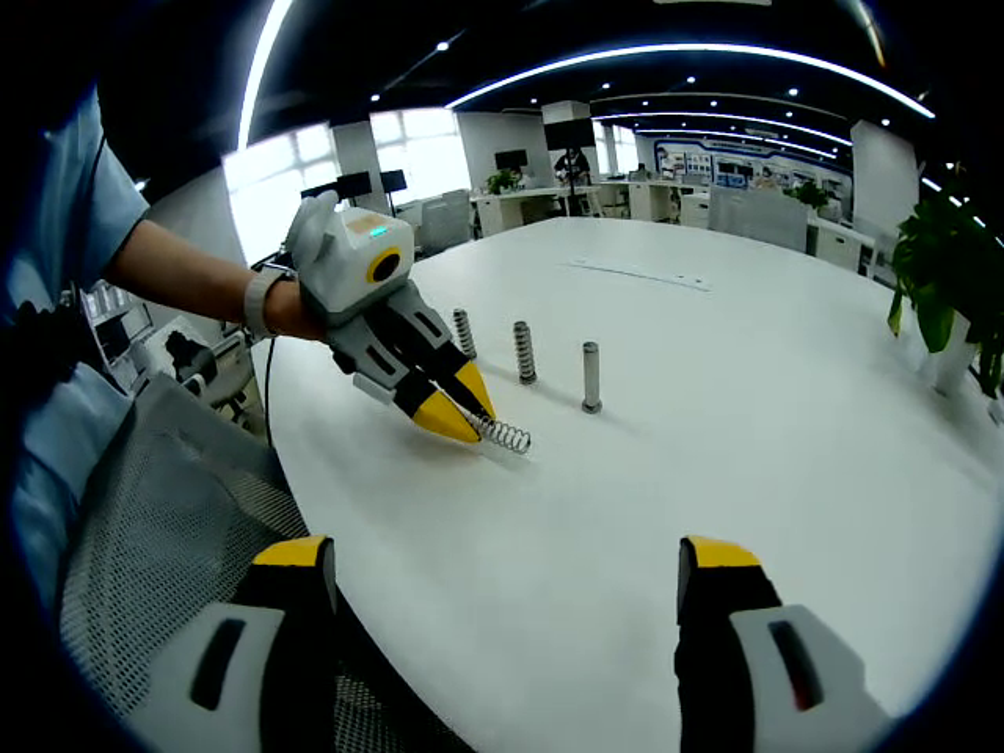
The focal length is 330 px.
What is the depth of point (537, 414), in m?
0.275
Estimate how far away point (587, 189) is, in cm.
357.0
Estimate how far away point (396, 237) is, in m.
0.185
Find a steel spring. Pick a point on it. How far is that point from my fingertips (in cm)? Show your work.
Where the fingertips would meet: pixel (518, 536), depth ~ 12.5 cm
Steel spring: pixel (504, 435), depth ~ 23.5 cm
Forward = object depth - fingertip depth = 23.5 - 12.5 = 11.0 cm
Right of the fingertips ~ -0.7 cm
Down from the fingertips ~ -2.6 cm
Distance = sqrt(forward**2 + right**2 + down**2) = sqrt(11.0**2 + (-0.7)**2 + (-2.6)**2) = 11.3 cm
